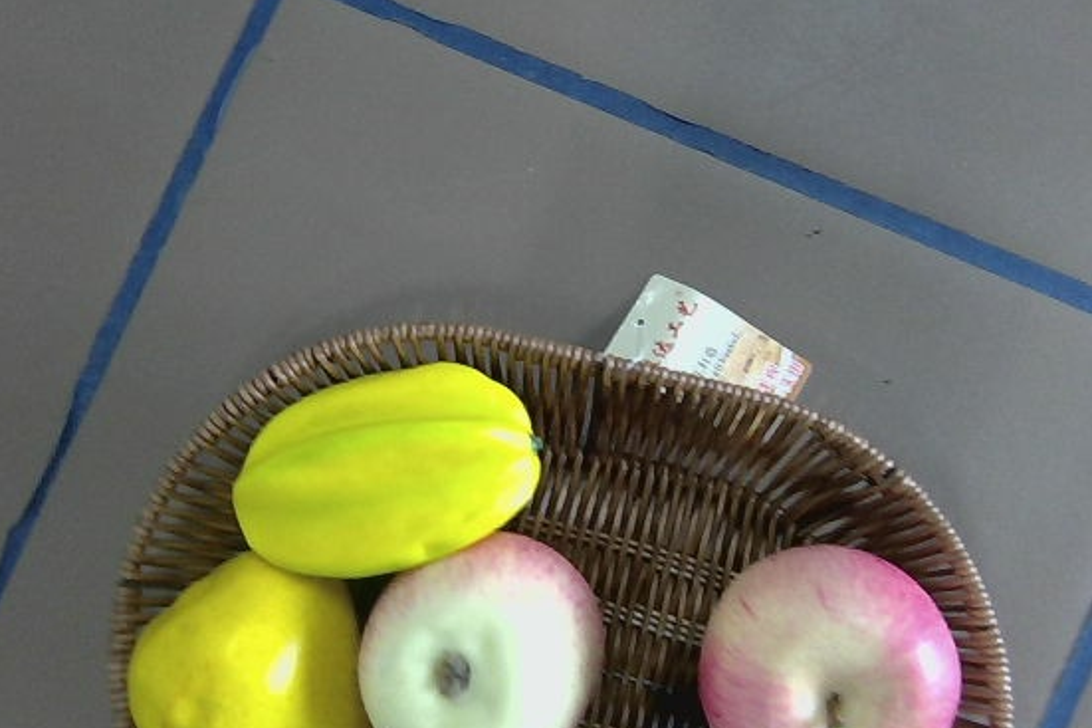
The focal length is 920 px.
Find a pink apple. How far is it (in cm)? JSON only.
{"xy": [831, 665], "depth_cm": 27.0}
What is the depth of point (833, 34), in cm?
36.2
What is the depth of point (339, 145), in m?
0.371
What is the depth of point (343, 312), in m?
0.368
